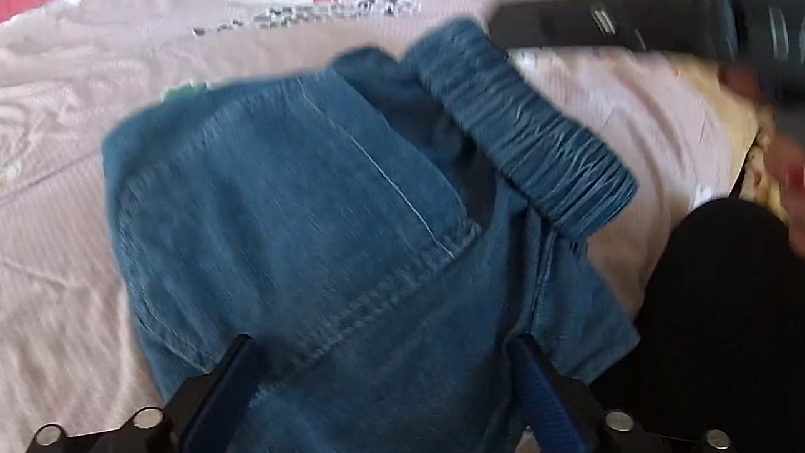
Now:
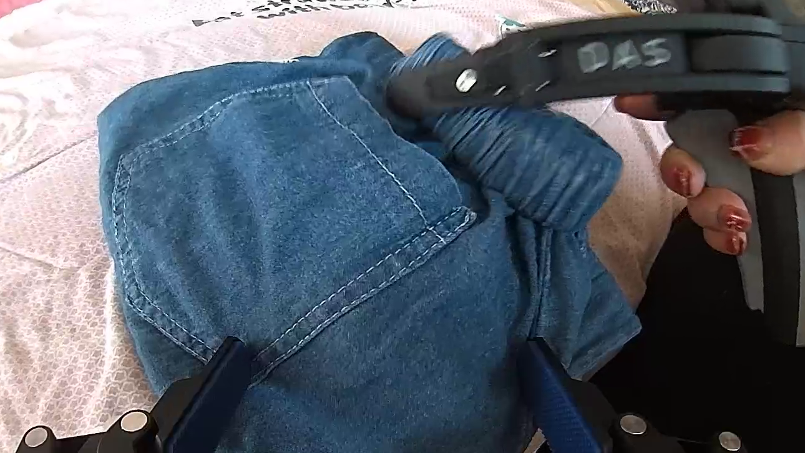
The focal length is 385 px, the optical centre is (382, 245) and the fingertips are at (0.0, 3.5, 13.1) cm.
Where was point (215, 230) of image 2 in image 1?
[222, 249]
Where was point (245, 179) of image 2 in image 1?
[250, 197]
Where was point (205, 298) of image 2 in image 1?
[215, 316]
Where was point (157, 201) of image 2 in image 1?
[164, 222]
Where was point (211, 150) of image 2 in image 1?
[216, 170]
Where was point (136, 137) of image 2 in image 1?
[142, 160]
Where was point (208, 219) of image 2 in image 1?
[215, 239]
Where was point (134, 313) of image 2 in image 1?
[145, 333]
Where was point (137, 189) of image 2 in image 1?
[144, 211]
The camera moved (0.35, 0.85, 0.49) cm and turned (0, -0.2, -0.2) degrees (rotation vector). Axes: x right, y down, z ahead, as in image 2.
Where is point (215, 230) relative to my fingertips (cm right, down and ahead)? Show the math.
Same point in image 1: (222, 249)
Lens distortion: too large to triangulate
Estimated depth ≈ 11.9 cm
Right of the camera ≈ -5.5 cm
Down from the camera ≈ -0.5 cm
From the fingertips = (right, down, depth) − fingertips = (-5.5, -0.5, 11.9) − (0.0, 3.5, 13.1) = (-5.5, -4.0, -1.2) cm
Is that point where the fingertips would close? no
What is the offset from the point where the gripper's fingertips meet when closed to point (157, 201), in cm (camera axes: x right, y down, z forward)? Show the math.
Same point in image 1: (164, 222)
Lens distortion: too large to triangulate
Estimated depth ≈ 12.3 cm
Right of the camera ≈ -8.2 cm
Down from the camera ≈ -1.6 cm
From the fingertips = (right, down, depth) − fingertips = (-8.2, -1.6, 12.3) − (0.0, 3.5, 13.1) = (-8.2, -5.1, -0.8) cm
Is that point where the fingertips would close? no
